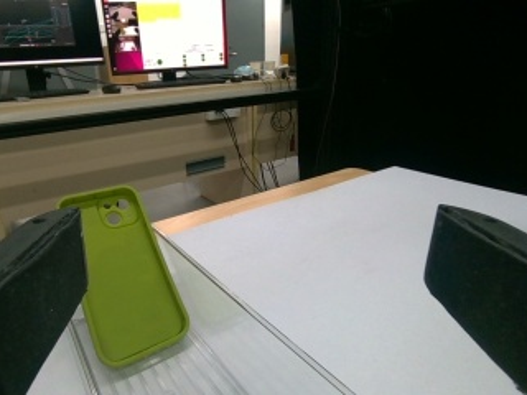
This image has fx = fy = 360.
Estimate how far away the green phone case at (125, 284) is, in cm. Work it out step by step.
True size ≈ 15.2 cm
Endpoints: (94, 192), (149, 354)
Size in pixels = sqrt((149 - 94)^2 + (354 - 192)^2) = 171 px
Depth = focal length * true size / size in pixels = 360 * 15.2 / 171 = 32.0 cm
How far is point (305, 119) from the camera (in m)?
1.625
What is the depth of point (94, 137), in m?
1.419
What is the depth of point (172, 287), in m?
0.306
